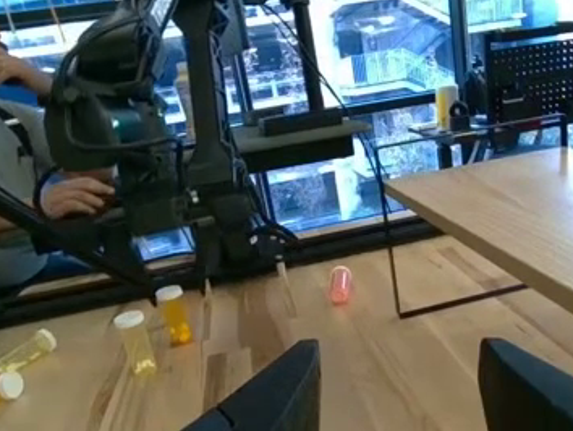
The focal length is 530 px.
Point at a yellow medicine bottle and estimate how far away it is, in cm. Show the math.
Position in the image: (170, 294)
Opposite edges: (168, 287), (180, 344)
Apparent size = √((180 - 168)² + (344 - 287)²) = 58 px
Real size ≈ 6.4 cm
Distance from the camera = focal length · real size / apparent size = 530 · 6.4 / 58 = 58.5 cm
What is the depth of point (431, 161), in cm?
288.3
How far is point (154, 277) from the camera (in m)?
0.748
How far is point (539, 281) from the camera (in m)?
0.252
